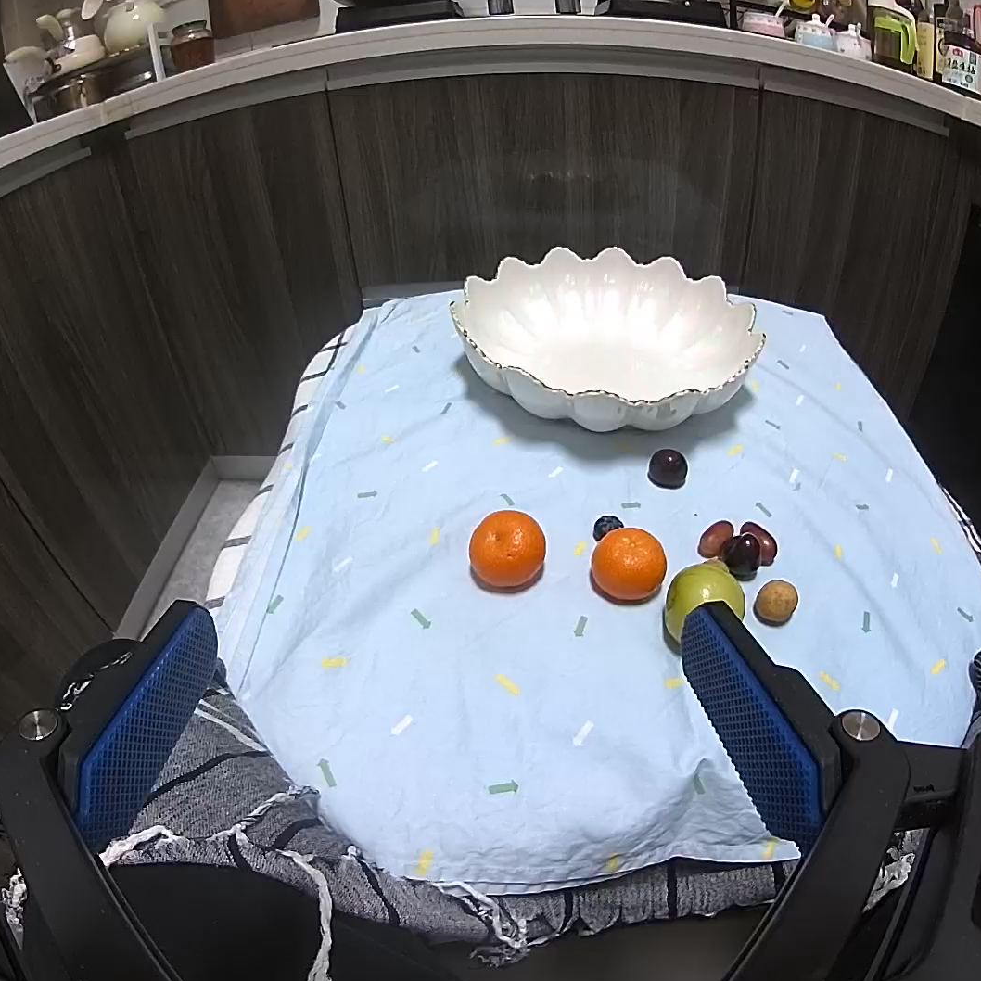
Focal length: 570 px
Which direction, right or left as seen in the image, should the orange fruit at (509, 543) be nudged to get it farther from the green apple?

left

Starting at the orange fruit at (509, 543) and applying the offset to the green apple twice, on which side of the green apple do you land, left or right?

right

